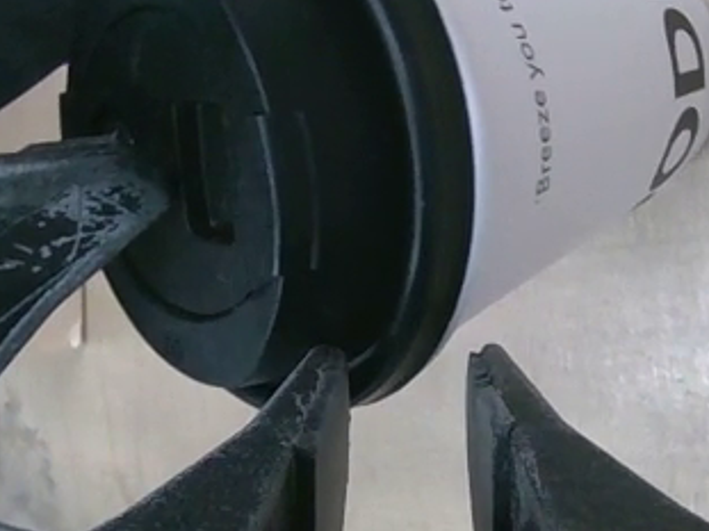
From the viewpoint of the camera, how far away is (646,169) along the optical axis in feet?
0.636

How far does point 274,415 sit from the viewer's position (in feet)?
0.374

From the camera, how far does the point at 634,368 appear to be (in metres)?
0.257

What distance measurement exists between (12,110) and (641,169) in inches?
10.64

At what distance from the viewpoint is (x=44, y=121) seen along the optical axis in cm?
39.1

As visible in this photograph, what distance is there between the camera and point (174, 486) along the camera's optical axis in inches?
3.70

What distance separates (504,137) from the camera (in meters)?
0.151

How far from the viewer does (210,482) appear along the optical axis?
9.3 cm

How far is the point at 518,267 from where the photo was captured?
0.548ft

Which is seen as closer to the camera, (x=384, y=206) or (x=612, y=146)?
(x=384, y=206)

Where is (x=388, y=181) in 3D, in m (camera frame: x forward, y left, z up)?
(0.152, -0.005, 0.013)

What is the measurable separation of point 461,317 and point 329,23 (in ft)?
0.167

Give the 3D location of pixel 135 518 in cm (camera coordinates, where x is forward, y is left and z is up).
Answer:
(8.6, 1.9, -2.2)

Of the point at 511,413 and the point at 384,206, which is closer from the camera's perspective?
the point at 511,413

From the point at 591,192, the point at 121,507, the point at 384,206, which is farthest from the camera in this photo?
the point at 121,507

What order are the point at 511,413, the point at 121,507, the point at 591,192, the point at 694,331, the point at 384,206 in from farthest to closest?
the point at 121,507 > the point at 694,331 > the point at 591,192 > the point at 384,206 > the point at 511,413

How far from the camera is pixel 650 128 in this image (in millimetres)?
188

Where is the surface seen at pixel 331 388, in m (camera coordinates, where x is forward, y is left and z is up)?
(0.125, 0.003, -0.015)

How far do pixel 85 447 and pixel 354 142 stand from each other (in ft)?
1.298

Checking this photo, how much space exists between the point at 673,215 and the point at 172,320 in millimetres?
128

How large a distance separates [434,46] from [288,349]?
53 millimetres

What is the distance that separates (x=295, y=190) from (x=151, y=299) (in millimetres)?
45

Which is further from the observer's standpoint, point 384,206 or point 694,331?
point 694,331
